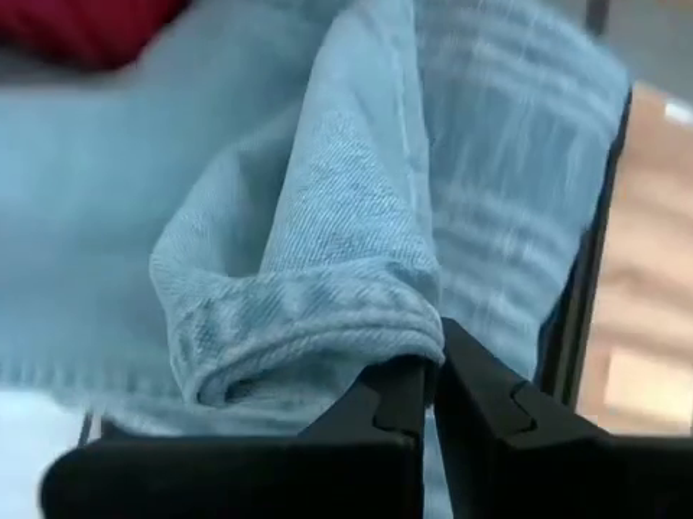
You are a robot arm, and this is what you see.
Operator: Looking at this photo, would you say the point at (667,364) is nearer to the camera than the point at (464,264)?
A: No
B: Yes
Robot: A
Operator: Depth comparison between the point at (555,420) and the point at (633,415): which is farther?
A: the point at (555,420)
B: the point at (633,415)
Robot: B
Operator: distance camera the point at (107,43)
A: 260 mm
B: 31 mm
C: 63 mm
D: 127 mm
Robot: A
Operator: Estimate the camera's range to the point at (670,117).
A: 663 mm
B: 1158 mm
C: 218 mm
D: 380 mm
Robot: D
Operator: Given 40 mm, is the point at (477,358) nearer the camera than that?
A: Yes
B: No
Robot: B
